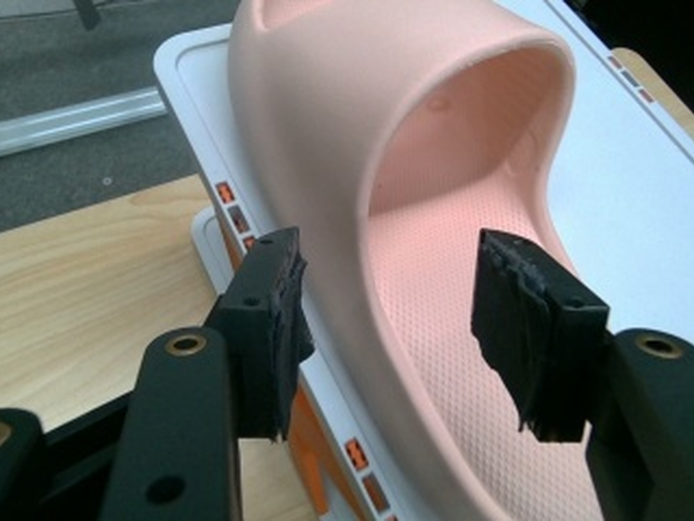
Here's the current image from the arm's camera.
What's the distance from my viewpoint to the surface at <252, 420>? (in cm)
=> It's 8.1 cm away.
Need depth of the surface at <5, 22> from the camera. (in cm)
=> Approximately 119.5 cm.
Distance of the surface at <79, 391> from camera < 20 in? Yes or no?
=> Yes
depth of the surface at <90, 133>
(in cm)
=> Roughly 110.9 cm from the viewpoint.
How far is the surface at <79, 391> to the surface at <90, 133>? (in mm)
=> Approximately 997 mm.
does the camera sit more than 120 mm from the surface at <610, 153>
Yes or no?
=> Yes
